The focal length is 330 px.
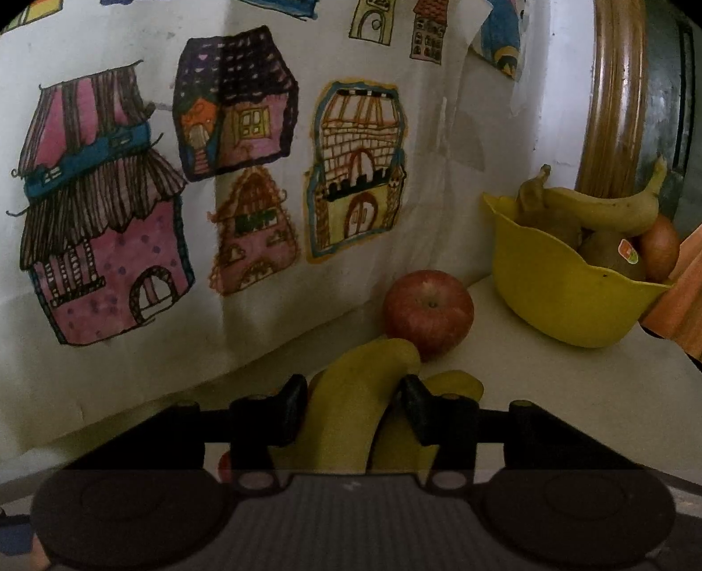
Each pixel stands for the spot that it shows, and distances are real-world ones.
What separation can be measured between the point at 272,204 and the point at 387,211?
0.297ft

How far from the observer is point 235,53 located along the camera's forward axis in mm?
109

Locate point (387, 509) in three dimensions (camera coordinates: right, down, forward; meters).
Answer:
(0.006, 0.038, 0.046)

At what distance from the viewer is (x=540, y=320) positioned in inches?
10.44

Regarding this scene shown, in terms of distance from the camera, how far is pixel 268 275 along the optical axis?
0.169m

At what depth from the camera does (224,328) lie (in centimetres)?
16.0

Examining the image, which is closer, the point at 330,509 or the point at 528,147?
the point at 330,509

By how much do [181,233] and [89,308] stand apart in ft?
0.181

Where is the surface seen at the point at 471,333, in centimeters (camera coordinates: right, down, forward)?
(10.9, 4.2, 28.1)

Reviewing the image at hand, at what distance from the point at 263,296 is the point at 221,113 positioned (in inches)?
3.77

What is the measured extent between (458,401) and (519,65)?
0.372m

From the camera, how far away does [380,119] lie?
0.184 meters

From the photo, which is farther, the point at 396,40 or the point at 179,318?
the point at 396,40

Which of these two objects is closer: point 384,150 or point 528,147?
point 384,150

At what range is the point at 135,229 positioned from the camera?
115 millimetres

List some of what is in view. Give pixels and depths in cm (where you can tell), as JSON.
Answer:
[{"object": "counter", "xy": [505, 375], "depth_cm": 23.6}, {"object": "banana", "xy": [350, 410]}]

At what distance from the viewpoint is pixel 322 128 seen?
15.8 cm

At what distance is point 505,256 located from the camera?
282mm
